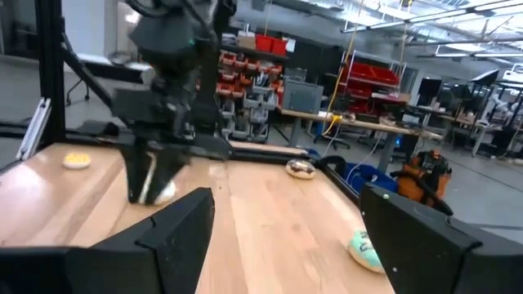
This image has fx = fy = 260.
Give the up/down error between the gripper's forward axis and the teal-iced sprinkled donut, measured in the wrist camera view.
Go 0.236 metres down.
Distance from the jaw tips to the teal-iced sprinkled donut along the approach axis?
Close to 0.233 metres.
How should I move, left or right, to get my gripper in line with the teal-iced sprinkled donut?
Going by the photo, right.
